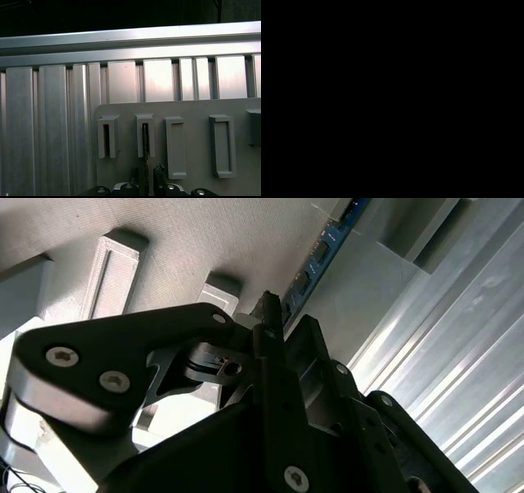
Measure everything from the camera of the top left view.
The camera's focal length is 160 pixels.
[INFO] the slotted holder block seen at (151, 138) / point (226, 181) distance: 99mm
[INFO] point (123, 91) distance from lens: 179mm
[INFO] farther from lens, point (30, 116) or the slotted holder block seen at (151, 138): point (30, 116)
[INFO] point (226, 181) depth estimate: 169mm
[INFO] point (59, 66) to point (93, 90) straight line: 48mm
